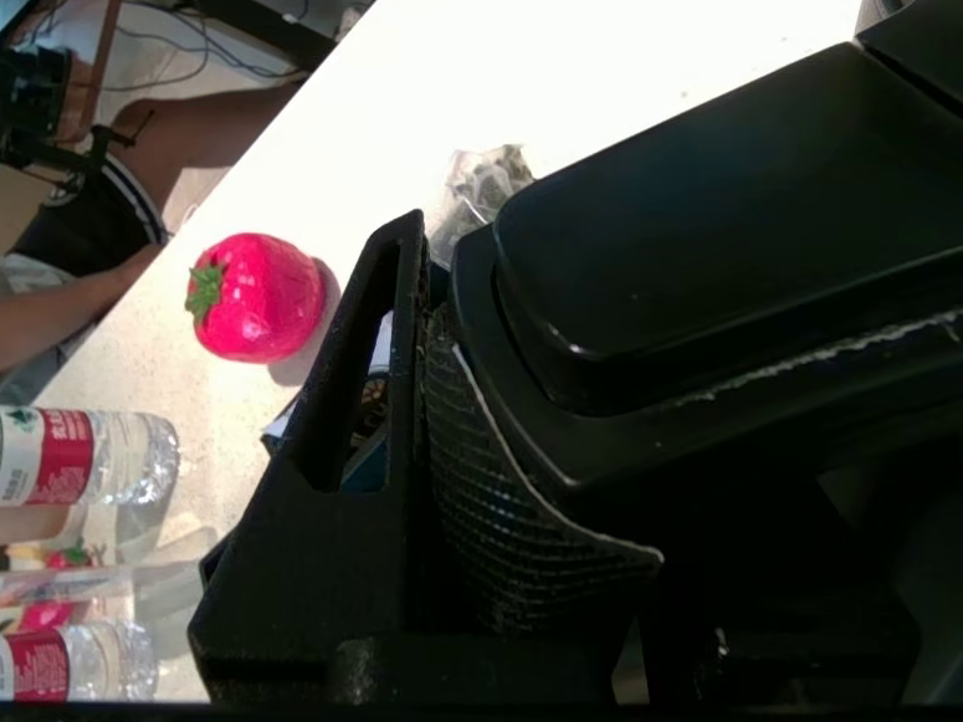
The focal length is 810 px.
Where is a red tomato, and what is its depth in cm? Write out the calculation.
Position in the image: (256, 288)
Opposite edges: (188, 298), (323, 298)
Apparent size = 323 - 188 = 135 px
True size ~ 7.8 cm
Depth = focal length * true size / apparent size = 810 * 7.8 / 135 = 46.8 cm
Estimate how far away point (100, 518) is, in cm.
62.7
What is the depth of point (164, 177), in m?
1.317
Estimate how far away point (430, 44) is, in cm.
45.4
